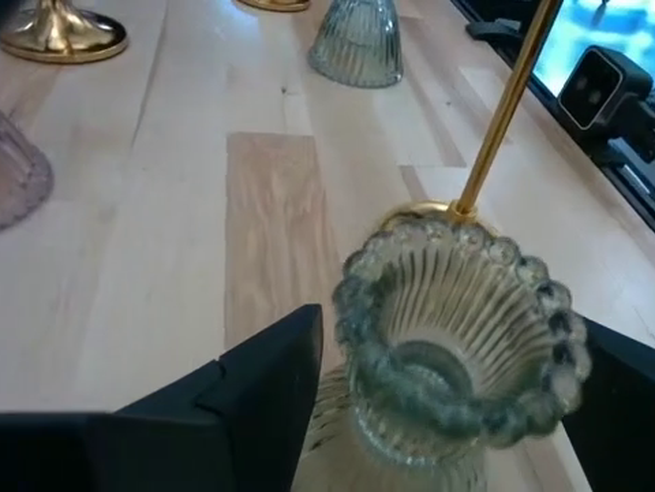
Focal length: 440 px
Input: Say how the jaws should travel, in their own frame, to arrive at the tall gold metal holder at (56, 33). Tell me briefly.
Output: Move 21.1 cm left, 8.8 cm up and 19.2 cm forward.
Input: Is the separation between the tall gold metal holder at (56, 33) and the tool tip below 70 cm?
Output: yes
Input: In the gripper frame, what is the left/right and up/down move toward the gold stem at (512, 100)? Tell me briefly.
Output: It's 3.1 cm right and 5.2 cm up.
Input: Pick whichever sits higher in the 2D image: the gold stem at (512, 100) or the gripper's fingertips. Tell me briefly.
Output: The gold stem at (512, 100) is higher in the 2D image.
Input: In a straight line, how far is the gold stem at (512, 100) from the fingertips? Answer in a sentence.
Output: Measured at the fingertips, my distance to the gold stem at (512, 100) is 8.8 cm.
